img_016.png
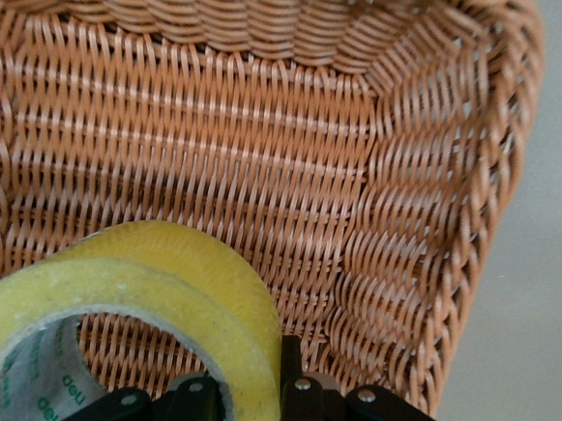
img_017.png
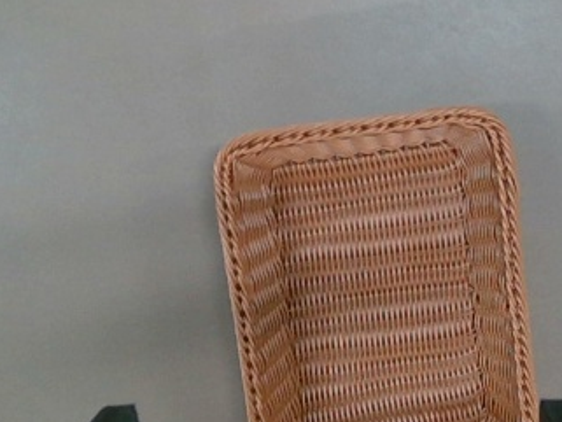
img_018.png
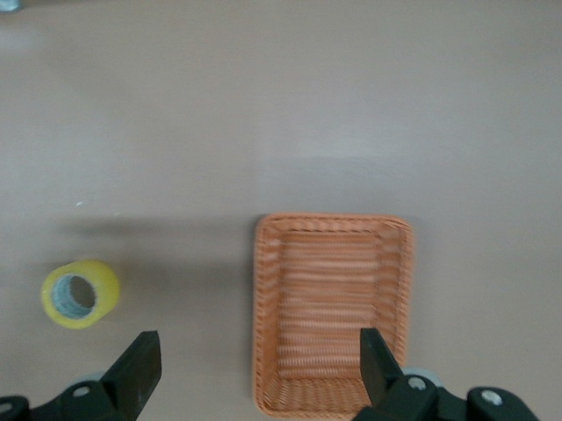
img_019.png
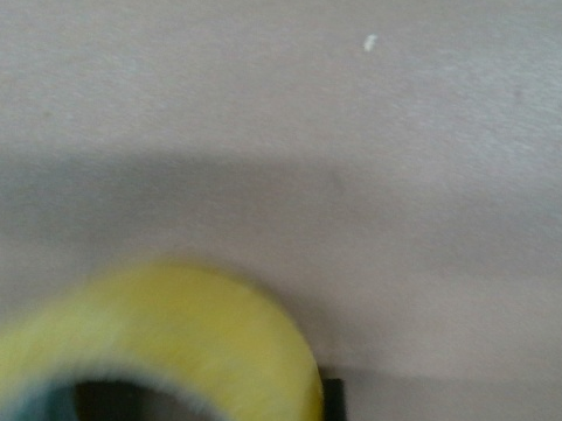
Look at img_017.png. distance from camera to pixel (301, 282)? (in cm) 62.2 cm
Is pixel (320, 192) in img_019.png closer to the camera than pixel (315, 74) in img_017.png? yes
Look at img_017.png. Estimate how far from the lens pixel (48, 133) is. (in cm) 63.8 cm
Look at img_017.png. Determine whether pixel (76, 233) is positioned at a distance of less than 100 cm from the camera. yes
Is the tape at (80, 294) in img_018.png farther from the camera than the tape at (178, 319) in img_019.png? yes
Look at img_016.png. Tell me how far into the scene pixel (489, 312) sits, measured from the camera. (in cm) 21.1 cm
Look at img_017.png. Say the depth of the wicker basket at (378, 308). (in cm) 61.6 cm
